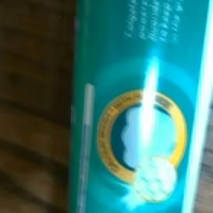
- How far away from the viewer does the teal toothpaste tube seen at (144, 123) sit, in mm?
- 74 millimetres
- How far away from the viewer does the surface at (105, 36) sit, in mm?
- 74 millimetres
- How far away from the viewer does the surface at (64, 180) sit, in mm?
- 96 millimetres
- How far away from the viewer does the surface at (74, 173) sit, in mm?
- 80 millimetres
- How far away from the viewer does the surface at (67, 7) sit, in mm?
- 91 millimetres
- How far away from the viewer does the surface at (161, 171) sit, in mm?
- 75 millimetres
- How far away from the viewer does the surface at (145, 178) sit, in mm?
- 75 millimetres
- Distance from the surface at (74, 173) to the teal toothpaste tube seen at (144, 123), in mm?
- 16 millimetres
